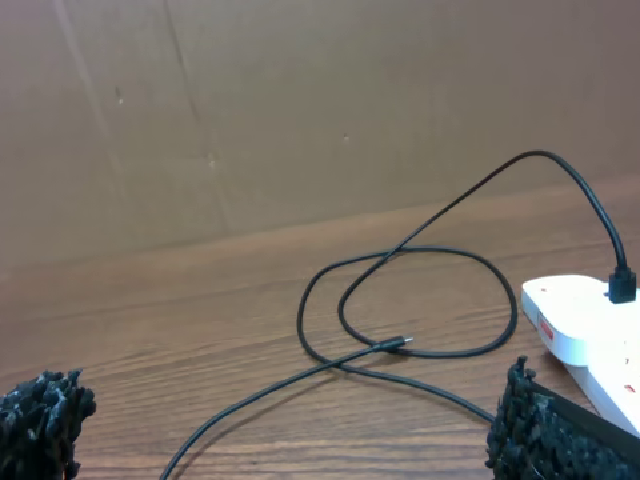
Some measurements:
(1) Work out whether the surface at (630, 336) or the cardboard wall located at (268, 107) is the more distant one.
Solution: Farther: the cardboard wall located at (268, 107)
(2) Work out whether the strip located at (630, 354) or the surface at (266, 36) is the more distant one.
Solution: Farther: the surface at (266, 36)
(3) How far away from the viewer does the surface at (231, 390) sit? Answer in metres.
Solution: I'd estimate 0.358 m.
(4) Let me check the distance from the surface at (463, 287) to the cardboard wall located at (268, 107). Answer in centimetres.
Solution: Estimated: 33.7 cm.
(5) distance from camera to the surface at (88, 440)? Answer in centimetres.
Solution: That's 33.3 cm.
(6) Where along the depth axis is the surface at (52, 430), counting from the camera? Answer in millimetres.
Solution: It's 81 mm away.
